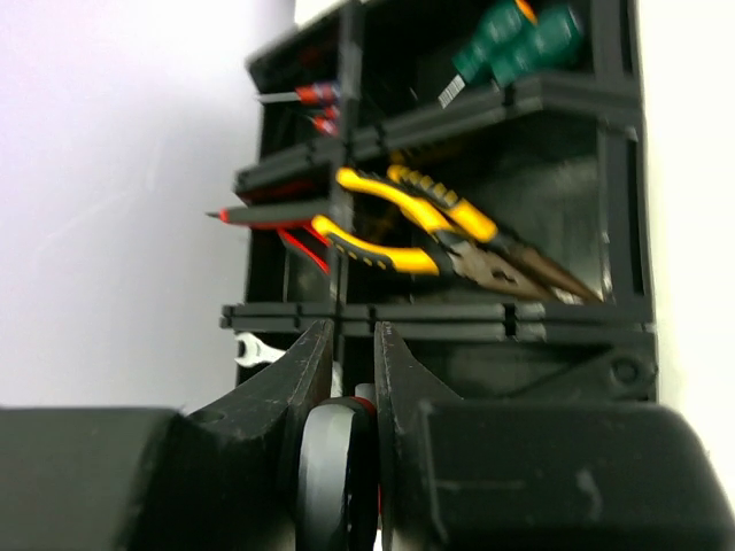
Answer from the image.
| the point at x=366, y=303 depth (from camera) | 31 centimeters |
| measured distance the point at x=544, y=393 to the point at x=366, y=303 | 13 centimeters |
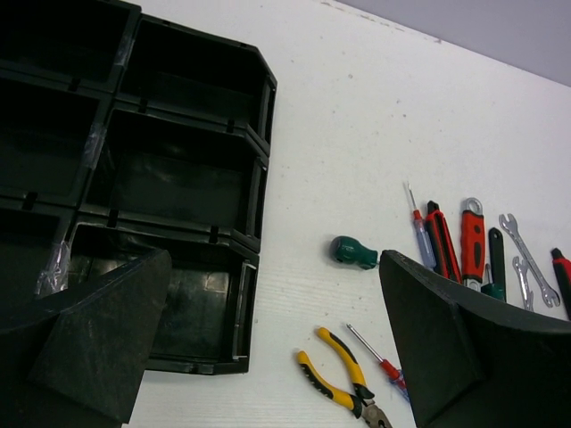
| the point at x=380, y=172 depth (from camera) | 51 centimeters |
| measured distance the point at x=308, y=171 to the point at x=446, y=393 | 40 centimeters |
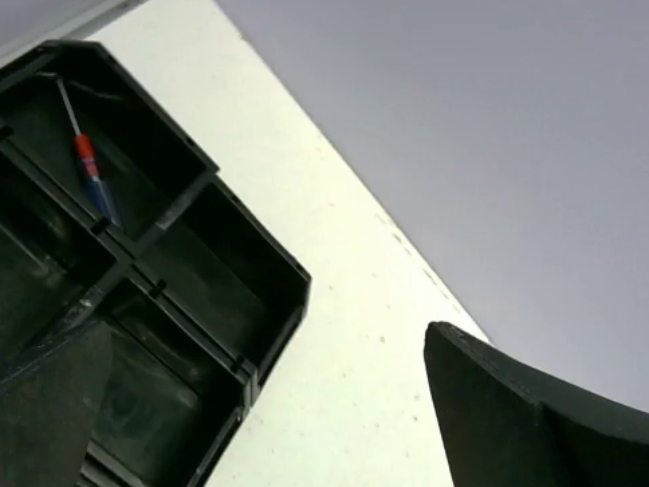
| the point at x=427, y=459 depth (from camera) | 63 centimeters |
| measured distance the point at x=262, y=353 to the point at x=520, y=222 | 36 centimeters |
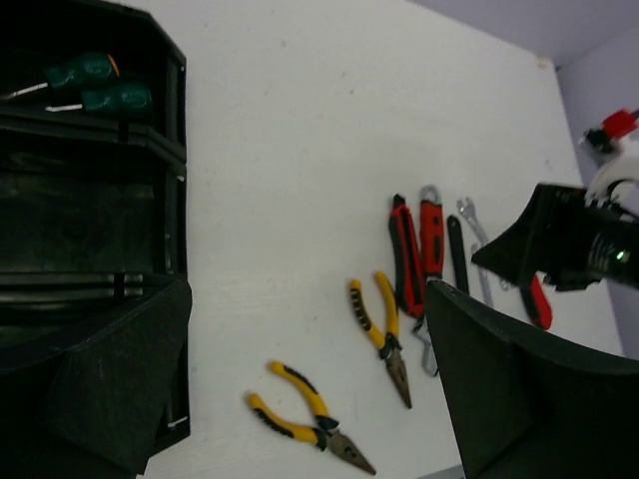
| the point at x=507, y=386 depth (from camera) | 8 centimeters |
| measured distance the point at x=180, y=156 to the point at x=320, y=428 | 30 centimeters |
